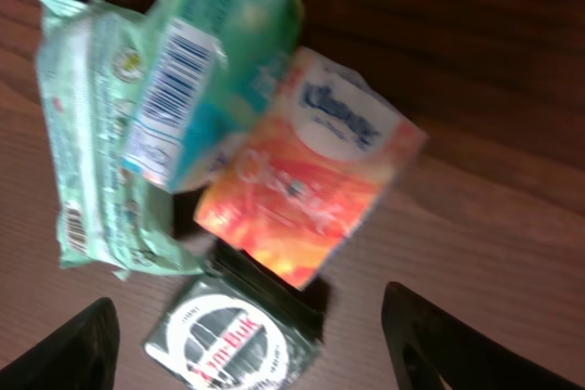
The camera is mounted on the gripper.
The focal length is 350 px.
Which edge of the image, right or left, should be trimmed inward to remove the orange Kleenex pack while keeping the barcoded teal packet @ (178, 99)?
Answer: right
If an object sitting exactly at the photo's centre swapped places with the barcoded teal packet @ (178, 99), which way would the barcoded teal packet @ (178, 99) move, right or left?
Answer: right
